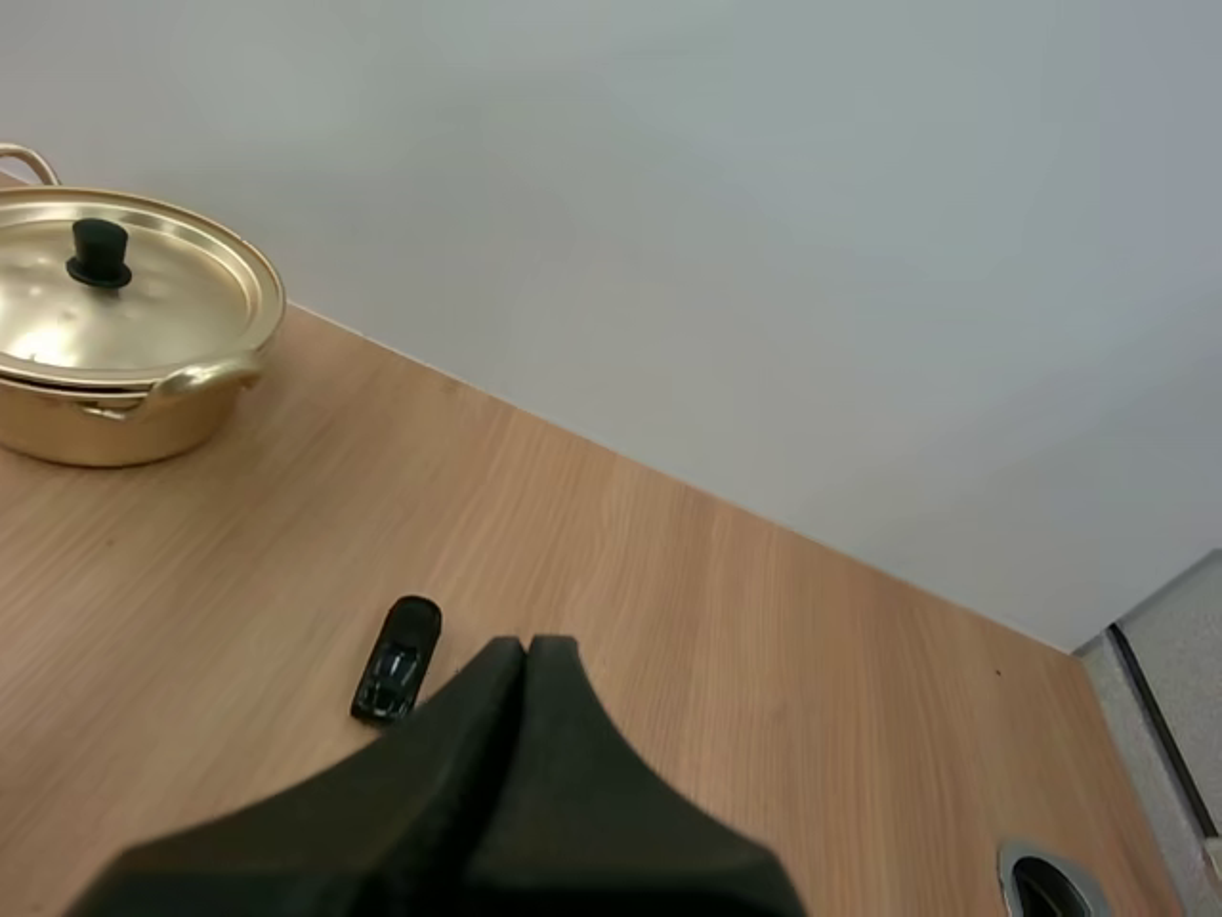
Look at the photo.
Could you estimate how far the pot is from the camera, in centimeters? 34.3
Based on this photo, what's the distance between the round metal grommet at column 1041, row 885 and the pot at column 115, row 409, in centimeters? 55.7
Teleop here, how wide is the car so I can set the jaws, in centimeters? 2.7
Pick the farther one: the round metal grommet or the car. round metal grommet
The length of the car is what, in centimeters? 6.5
